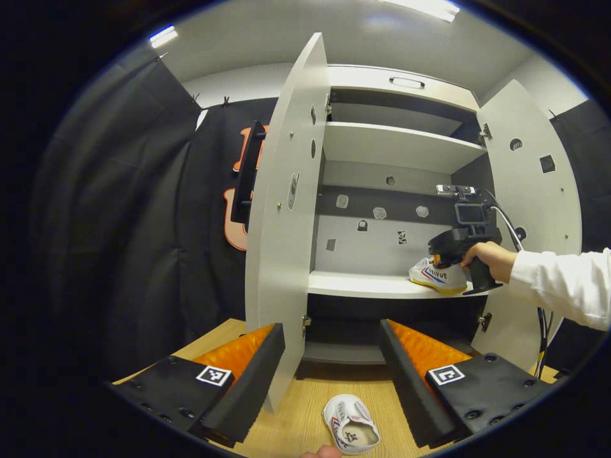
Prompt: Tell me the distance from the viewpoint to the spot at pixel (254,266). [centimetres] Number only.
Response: 17.0

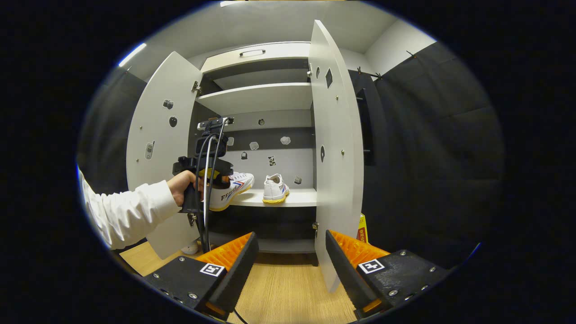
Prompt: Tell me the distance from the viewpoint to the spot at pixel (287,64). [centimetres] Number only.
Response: 47.9

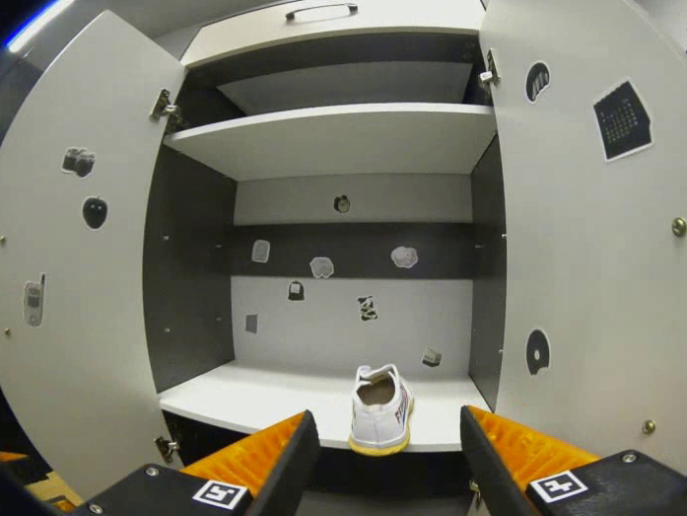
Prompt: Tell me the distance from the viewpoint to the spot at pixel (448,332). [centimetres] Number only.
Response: 55.6

